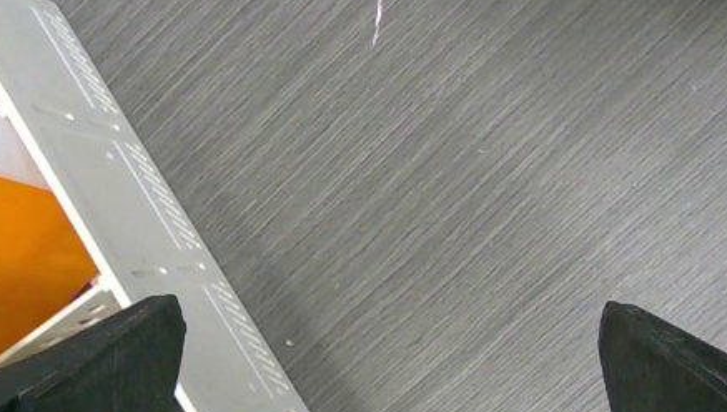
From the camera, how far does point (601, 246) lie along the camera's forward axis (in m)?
0.316

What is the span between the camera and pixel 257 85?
35.7 cm

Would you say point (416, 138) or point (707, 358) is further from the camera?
point (416, 138)

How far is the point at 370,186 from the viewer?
0.342 meters

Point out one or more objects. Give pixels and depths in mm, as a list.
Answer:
- white rack [180,256]: 331 mm

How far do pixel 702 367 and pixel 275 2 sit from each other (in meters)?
0.298

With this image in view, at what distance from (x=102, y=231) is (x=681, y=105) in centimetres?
24.9

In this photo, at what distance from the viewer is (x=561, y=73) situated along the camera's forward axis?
1.059 feet

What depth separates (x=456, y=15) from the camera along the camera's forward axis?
1.100 ft

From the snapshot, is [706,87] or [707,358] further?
[706,87]

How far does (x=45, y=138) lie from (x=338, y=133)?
0.416ft

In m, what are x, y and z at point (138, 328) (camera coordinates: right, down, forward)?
(-0.039, 0.021, 0.127)

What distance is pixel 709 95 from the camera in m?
0.308

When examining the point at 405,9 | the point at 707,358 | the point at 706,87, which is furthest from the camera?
the point at 405,9

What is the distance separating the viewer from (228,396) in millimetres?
291

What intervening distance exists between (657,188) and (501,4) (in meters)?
0.110

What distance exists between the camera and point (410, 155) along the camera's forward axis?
338mm

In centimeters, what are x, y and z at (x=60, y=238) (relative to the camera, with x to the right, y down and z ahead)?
(-13.5, 1.5, 32.7)
